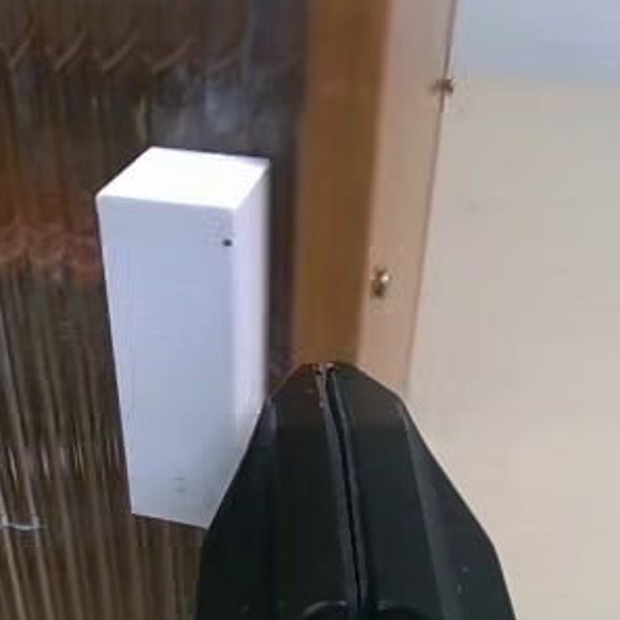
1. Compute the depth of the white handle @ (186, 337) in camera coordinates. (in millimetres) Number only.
99
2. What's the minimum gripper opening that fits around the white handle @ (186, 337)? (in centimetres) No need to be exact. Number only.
2
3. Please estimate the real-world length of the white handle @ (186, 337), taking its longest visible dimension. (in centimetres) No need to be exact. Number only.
5
